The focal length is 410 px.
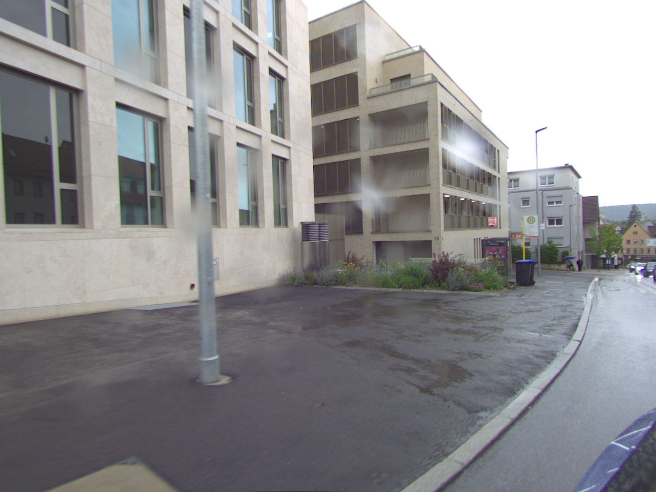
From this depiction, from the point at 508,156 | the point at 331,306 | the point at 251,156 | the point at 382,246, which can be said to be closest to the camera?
the point at 331,306

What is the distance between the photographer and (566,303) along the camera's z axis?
39.5ft

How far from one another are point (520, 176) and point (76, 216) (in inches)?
2419

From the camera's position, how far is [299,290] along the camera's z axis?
50.2 ft

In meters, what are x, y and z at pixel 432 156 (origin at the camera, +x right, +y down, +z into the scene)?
(6.62, -5.49, 26.52)

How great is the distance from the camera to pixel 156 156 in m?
12.1

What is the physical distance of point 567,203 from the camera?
56.7m

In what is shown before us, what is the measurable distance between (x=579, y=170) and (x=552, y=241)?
15.5m

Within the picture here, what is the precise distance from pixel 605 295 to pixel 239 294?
12.8 m

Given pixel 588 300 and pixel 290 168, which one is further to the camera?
pixel 290 168

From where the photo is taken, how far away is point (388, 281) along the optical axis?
16261 millimetres

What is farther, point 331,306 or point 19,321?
point 331,306

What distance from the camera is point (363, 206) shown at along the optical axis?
95.7 ft

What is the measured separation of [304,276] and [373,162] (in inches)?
653

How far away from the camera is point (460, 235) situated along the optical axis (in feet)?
99.2

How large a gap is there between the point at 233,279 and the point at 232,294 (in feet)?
3.06

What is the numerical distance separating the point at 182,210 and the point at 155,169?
1451 millimetres

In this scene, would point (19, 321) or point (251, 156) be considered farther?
point (251, 156)

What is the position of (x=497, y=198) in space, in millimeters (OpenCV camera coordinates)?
(17144, -4661, 42675)

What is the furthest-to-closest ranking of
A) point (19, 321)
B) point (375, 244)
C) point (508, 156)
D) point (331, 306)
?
1. point (508, 156)
2. point (375, 244)
3. point (331, 306)
4. point (19, 321)

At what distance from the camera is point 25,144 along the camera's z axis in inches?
322

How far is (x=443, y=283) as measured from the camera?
15.7 metres

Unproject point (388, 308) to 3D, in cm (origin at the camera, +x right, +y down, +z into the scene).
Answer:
(157, 157, 1090)
